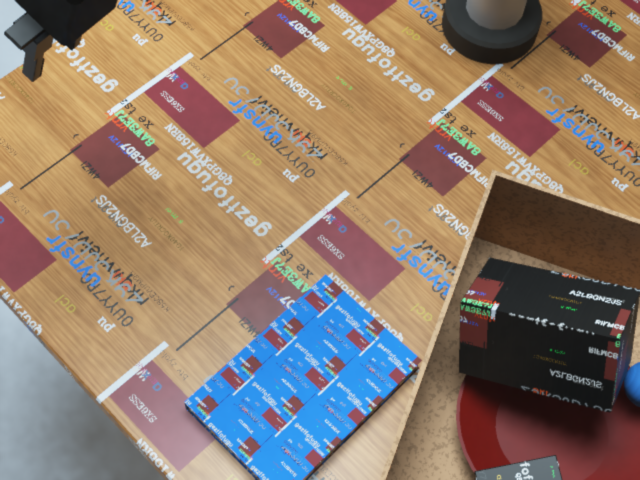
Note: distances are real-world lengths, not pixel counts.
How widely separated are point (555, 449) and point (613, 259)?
187 mm

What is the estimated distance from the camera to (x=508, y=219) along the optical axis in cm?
97.2

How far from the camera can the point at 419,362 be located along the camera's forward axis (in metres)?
0.939

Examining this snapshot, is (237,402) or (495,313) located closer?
(495,313)

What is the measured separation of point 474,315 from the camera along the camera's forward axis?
2.835 feet

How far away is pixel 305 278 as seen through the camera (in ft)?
3.271

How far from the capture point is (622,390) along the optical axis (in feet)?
3.063

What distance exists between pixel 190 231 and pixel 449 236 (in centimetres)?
25.8

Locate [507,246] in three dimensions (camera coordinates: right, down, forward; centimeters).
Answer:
(18.5, 0.6, 101.4)

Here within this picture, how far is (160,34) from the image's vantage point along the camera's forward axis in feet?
3.714

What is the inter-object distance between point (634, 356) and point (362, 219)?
29.2 centimetres

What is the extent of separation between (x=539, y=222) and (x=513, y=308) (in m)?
0.135

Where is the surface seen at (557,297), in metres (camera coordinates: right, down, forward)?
(0.199, 0.048, 0.862)

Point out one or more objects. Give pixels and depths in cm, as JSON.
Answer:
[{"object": "book", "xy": [303, 385], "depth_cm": 92.4}]

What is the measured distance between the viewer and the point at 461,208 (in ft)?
3.412

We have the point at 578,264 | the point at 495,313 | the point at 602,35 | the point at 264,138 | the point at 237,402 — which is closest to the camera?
the point at 495,313

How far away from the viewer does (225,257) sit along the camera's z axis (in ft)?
3.297

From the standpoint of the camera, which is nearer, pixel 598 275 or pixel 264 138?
pixel 598 275
